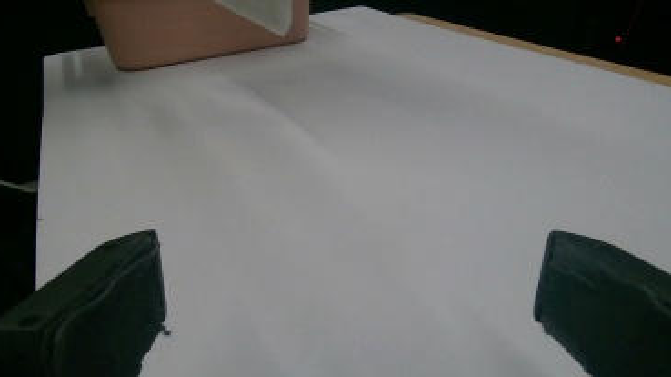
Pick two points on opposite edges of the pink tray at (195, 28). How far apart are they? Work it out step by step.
Real size ~ 23.0 cm
Opposite edges: (102, 34), (306, 34)
Size in the image = 306 - 102 = 204 px
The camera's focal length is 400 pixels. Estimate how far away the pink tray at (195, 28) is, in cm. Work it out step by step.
Depth = focal length * real size / size in the image = 400 * 23.0 / 204 = 45.1 cm
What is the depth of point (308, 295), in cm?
17.7
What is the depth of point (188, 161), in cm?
27.6
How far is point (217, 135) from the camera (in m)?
0.30
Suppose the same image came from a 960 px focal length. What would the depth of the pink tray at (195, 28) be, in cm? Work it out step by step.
Depth = focal length * real size / size in the image = 960 * 23.0 / 204 = 108.2 cm
